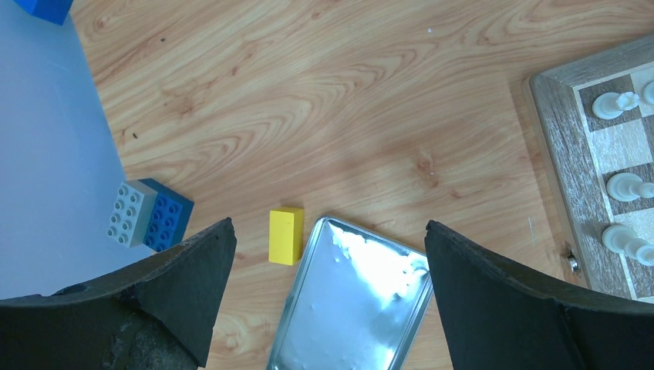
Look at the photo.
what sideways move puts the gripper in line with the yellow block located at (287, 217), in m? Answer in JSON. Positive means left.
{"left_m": 0.04}
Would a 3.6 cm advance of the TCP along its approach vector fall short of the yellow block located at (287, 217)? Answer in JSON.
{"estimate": true}
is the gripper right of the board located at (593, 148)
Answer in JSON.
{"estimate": false}
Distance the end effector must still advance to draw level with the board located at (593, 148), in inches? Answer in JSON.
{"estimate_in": 3}
